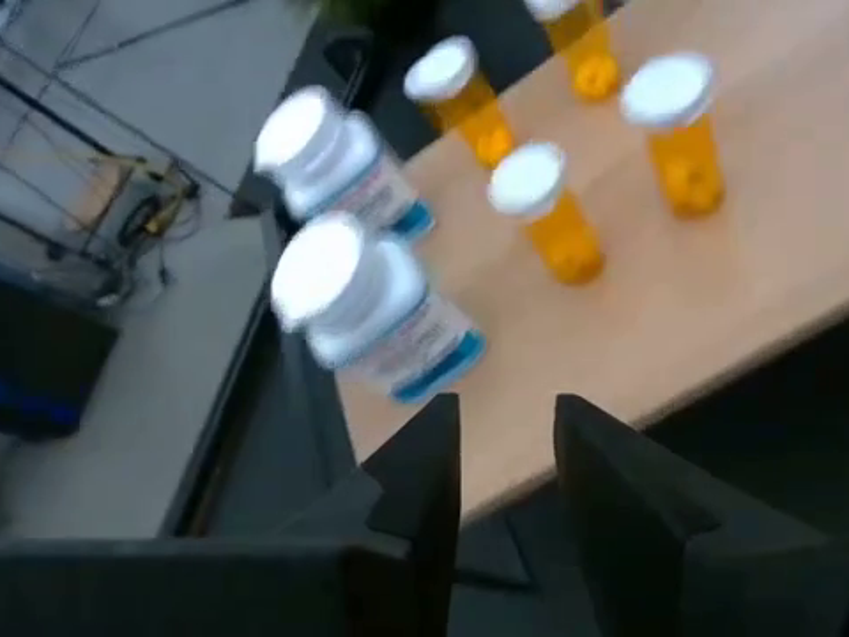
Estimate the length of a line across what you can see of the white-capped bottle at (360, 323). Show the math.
Actual size ≈ 5.0 cm
Edge pixels: (321, 363), (419, 266)
Size in the image = sqrt((419 - 321)^2 + (363 - 266)^2) = 138 px
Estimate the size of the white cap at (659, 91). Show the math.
Actual size ≈ 2.7 cm
Edge pixels: (623, 91), (711, 91)
Size in the image = 711 - 623 = 88 px
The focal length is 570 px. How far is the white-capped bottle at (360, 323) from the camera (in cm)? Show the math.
Distance = focal length * actual size / size in the image = 570 * 5.0 / 138 = 20.7 cm
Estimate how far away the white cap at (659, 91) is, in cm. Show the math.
Distance = focal length * actual size / size in the image = 570 * 2.7 / 88 = 17.5 cm
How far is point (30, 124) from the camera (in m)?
2.827
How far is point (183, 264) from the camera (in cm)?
224.9
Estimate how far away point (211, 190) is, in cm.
237.6
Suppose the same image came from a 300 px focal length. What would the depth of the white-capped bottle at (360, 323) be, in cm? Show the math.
Distance = focal length * actual size / size in the image = 300 * 5.0 / 138 = 10.9 cm
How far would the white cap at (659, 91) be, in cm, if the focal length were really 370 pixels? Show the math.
Distance = focal length * actual size / size in the image = 370 * 2.7 / 88 = 11.4 cm
